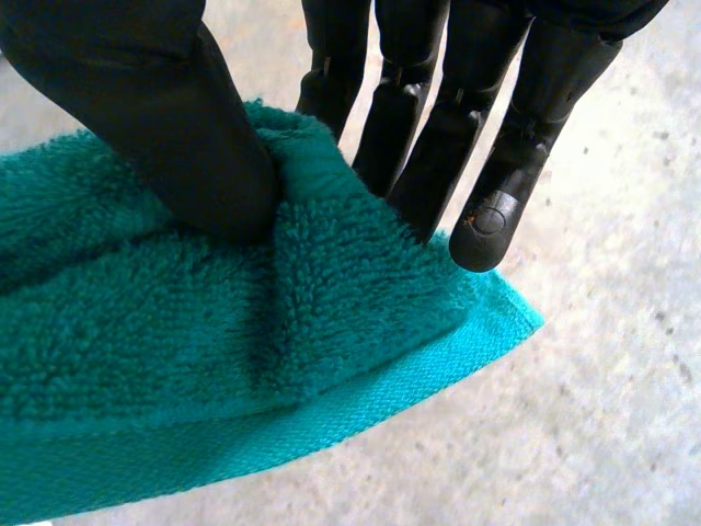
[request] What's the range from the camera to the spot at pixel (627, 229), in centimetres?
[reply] Around 67 cm.
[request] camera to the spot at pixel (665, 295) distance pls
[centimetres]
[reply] 63 cm, roughly.
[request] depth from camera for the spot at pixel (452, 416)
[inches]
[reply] The camera is 23 in from the spot at pixel (452, 416).
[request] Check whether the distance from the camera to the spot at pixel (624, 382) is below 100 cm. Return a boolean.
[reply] true
